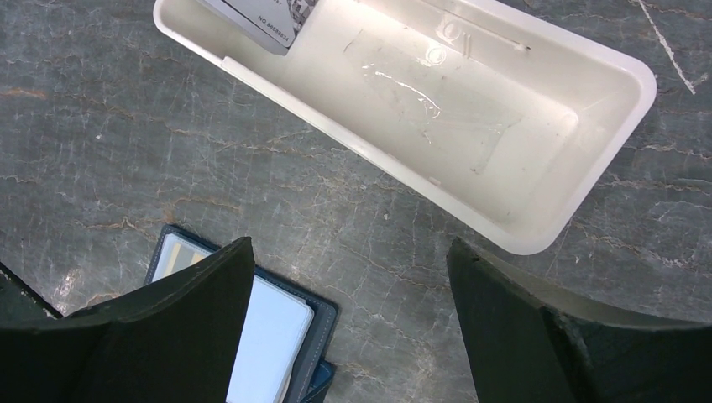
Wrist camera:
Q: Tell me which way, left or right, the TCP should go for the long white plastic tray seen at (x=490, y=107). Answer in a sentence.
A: With the gripper as reference, the long white plastic tray seen at (x=490, y=107) sits to the right.
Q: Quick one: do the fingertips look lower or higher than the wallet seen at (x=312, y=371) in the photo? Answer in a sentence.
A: In the photo, the fingertips appear higher than the wallet seen at (x=312, y=371).
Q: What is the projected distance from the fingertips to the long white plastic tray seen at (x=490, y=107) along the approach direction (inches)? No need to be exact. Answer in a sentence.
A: The long white plastic tray seen at (x=490, y=107) lies ahead of the gripper tips, along the gripper axis, by 4 in.
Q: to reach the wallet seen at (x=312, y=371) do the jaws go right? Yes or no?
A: no
